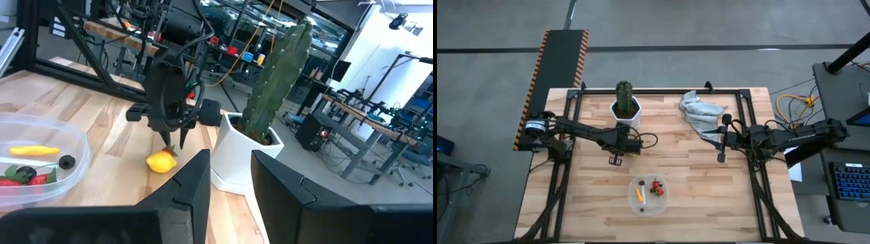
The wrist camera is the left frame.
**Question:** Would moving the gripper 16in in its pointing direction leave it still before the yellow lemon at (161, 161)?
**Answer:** no

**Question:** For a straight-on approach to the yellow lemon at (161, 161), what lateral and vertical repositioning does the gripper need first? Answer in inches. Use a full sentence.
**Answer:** Before approaching the yellow lemon at (161, 161), the arm must first move 5in left and 7in down.

